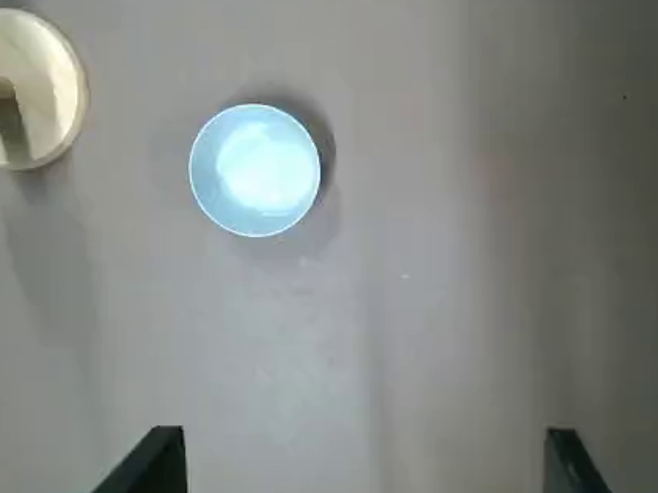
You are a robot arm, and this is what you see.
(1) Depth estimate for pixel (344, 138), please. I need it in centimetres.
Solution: 59.0 cm.
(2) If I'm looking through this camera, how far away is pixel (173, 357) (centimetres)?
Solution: 64.2 cm.
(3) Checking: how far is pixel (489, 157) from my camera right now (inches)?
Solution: 22.6 in.
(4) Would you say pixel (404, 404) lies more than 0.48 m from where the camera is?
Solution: Yes.
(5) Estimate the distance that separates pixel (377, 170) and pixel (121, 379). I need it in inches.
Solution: 13.3 in.
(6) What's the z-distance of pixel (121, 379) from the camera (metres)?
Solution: 0.653 m.
